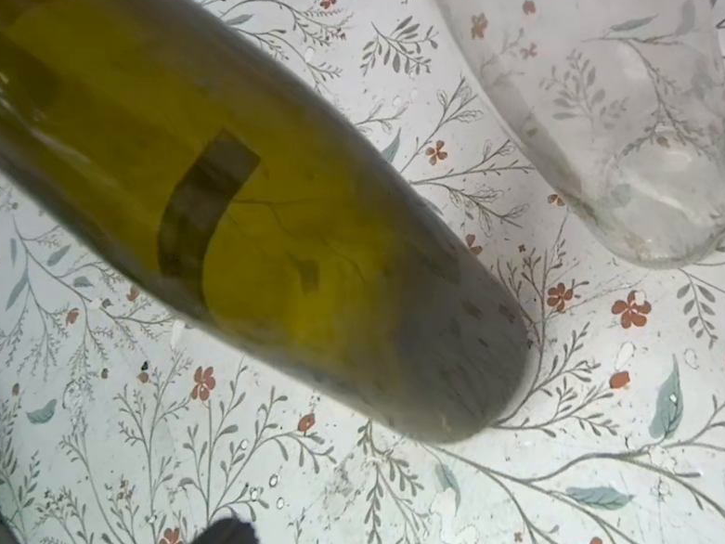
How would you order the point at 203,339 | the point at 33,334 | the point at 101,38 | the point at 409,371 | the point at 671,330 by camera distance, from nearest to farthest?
the point at 101,38
the point at 409,371
the point at 671,330
the point at 203,339
the point at 33,334

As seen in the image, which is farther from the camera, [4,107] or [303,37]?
[303,37]

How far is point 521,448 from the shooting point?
28.0 cm

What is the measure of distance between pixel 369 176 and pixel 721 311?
165 mm

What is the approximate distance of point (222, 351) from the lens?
41.3cm

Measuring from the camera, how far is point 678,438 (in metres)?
0.239

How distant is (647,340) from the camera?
0.840 feet

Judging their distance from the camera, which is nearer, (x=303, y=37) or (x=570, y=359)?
(x=570, y=359)

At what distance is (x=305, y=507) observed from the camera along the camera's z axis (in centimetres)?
34.4

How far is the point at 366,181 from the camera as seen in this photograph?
0.177 m

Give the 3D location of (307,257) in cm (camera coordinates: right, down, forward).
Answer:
(-1.2, -0.4, 17.0)

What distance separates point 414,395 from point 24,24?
150 mm

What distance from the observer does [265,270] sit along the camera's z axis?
16.7 centimetres

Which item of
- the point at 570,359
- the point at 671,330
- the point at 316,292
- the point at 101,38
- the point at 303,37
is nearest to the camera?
the point at 101,38

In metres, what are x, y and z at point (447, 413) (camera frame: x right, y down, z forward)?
(0.036, 0.053, 0.258)

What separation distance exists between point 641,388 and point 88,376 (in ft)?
1.196

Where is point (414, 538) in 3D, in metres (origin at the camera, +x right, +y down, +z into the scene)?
(0.027, 0.112, 0.302)

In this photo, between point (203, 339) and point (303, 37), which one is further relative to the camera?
point (303, 37)

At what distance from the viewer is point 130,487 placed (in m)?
0.424

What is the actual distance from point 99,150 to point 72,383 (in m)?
0.372

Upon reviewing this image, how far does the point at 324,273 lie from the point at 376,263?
16mm

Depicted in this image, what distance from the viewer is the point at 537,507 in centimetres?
26.9
